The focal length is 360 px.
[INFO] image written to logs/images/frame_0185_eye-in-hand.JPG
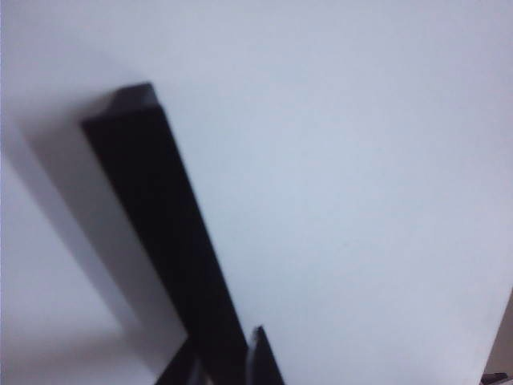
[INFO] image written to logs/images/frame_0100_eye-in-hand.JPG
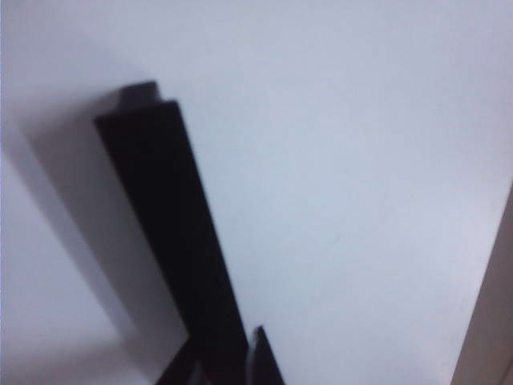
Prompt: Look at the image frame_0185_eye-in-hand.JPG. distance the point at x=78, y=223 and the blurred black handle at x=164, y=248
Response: 2.3 centimetres

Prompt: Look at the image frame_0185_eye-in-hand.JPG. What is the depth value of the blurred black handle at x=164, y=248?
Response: 8.4 centimetres

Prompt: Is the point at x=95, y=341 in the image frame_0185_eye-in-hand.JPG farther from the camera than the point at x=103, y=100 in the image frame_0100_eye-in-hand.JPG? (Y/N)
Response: Y

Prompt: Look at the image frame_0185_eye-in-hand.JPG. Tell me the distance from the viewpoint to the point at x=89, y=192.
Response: 8.8 centimetres

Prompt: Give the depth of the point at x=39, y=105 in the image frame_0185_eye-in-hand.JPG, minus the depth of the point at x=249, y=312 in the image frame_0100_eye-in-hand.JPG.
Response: -2.8 centimetres

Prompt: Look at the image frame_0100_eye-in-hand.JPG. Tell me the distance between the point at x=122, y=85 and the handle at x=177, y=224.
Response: 2.8 centimetres

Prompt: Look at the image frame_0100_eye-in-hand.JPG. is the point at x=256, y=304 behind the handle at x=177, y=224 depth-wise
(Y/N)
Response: Y

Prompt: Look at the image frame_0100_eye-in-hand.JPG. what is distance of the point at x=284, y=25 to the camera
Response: 7.1 centimetres

